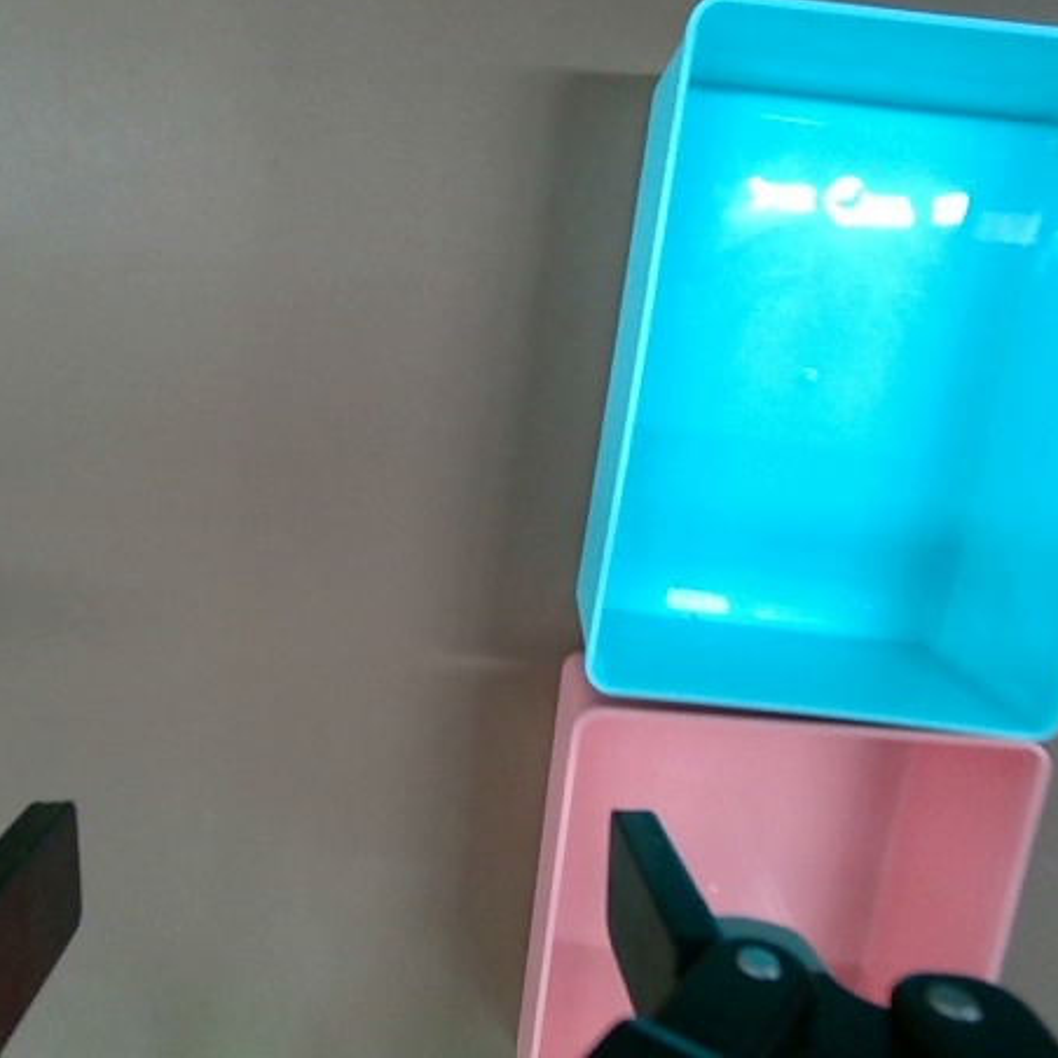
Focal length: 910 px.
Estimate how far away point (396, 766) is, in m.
0.567
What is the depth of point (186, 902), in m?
0.591
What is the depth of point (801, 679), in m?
0.476
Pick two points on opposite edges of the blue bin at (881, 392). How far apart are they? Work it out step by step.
Real size ≈ 32.2 cm
Edges: (840, 718), (918, 15)
Size in the image = √((918 - 840)² + (718 - 15)²) = 707 px
